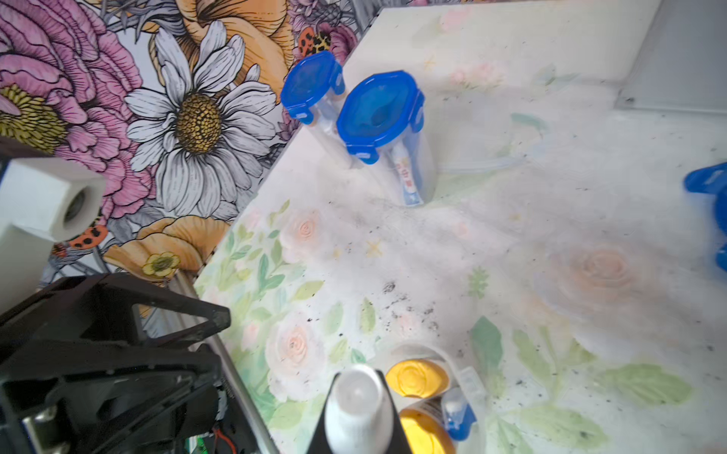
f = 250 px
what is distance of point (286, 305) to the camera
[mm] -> About 404 mm.
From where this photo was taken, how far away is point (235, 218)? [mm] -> 596 mm or so.
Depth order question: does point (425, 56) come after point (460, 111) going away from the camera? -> Yes.
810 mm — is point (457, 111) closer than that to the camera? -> Yes.
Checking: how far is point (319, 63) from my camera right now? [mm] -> Roughly 320 mm from the viewpoint.
